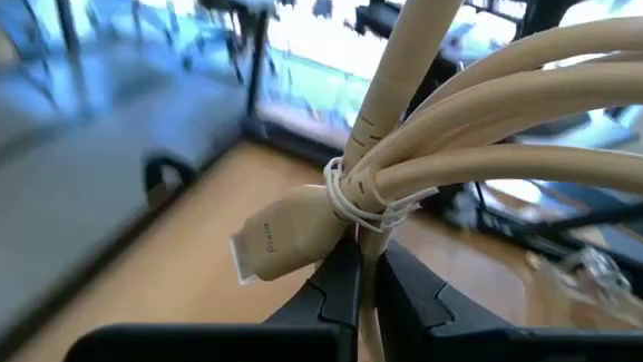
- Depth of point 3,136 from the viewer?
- Approximately 172.9 cm.
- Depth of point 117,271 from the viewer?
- Approximately 39.8 cm.
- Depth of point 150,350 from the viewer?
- Approximately 3.5 cm.
